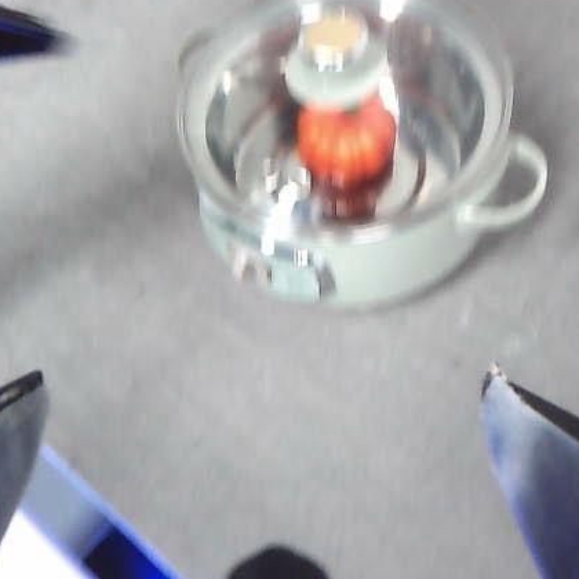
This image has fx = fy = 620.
Compared with the jaws, is the orange-red pumpkin near (346, 142) on the left or the right?
My answer: right.
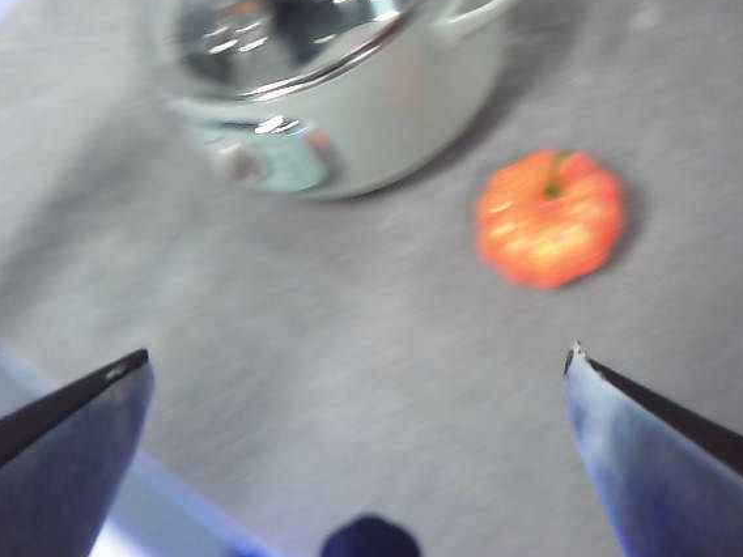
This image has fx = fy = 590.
Compared with the jaws, is the pumpkin on the left or the right?
My answer: right.
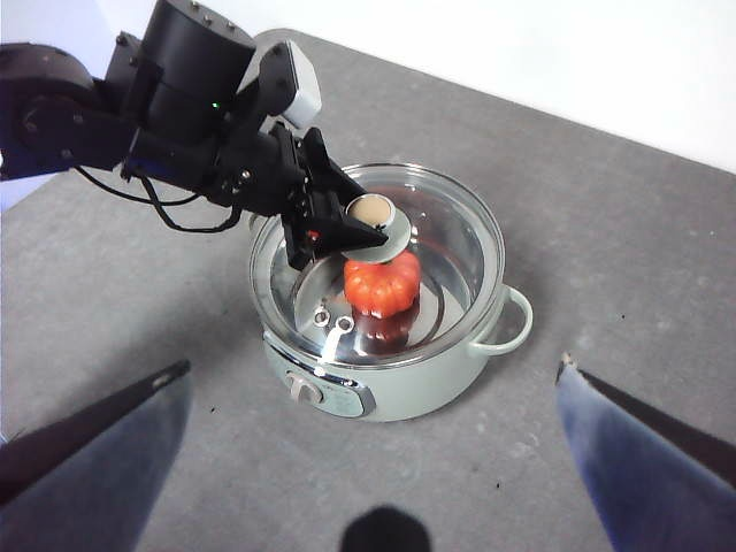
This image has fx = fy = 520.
Compared with the jaws, is the pot near (397, 398) on the left or the right?
My answer: right.
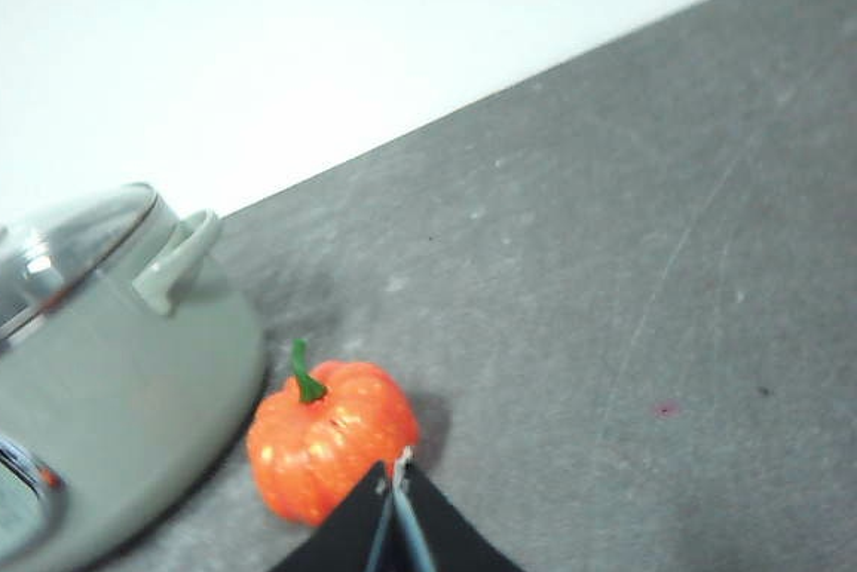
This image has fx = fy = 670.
Compared with the jaws, is the pumpkin on the left or the right?
My answer: left.
